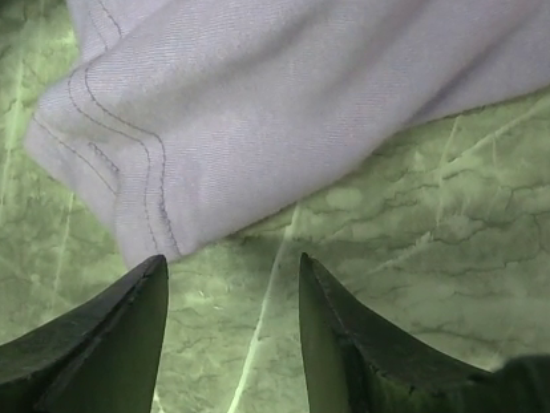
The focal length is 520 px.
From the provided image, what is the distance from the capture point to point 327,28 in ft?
0.355

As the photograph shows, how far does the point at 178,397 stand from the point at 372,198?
0.107 metres

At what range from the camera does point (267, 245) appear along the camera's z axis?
16.6 centimetres

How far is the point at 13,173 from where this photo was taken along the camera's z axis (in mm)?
185

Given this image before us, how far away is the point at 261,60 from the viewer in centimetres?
11.8

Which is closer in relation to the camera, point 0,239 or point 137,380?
point 137,380

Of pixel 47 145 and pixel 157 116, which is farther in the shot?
pixel 47 145

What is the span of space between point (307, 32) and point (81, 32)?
76 mm

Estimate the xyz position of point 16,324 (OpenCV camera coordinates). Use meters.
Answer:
(-0.105, 0.048, 0.206)

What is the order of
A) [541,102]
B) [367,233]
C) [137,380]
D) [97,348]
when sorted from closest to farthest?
[97,348]
[137,380]
[541,102]
[367,233]

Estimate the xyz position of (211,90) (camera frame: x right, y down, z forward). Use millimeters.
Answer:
(-16, -29, 130)

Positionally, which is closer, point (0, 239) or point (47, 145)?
point (47, 145)

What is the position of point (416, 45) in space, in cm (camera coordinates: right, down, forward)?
(3.0, -3.4, 11.2)

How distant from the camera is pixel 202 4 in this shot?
4.57 inches

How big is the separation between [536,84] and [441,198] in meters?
0.038

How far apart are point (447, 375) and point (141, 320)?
0.227ft

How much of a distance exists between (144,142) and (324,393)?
0.091m

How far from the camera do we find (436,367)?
0.075 meters

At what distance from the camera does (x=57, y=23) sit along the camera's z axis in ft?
0.535

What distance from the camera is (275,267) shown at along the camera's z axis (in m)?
0.167

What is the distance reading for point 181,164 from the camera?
0.152 m

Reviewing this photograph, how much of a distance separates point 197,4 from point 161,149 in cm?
4.9

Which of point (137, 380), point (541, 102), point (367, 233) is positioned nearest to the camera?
point (137, 380)
